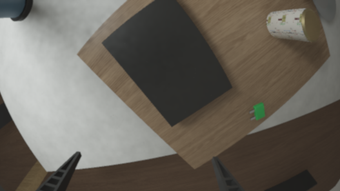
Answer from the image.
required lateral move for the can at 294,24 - Right.
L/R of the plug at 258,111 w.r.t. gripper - Right.
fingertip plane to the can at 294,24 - 160 mm.
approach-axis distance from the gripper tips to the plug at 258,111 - 237 mm.
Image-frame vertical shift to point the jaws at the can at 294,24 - Up.
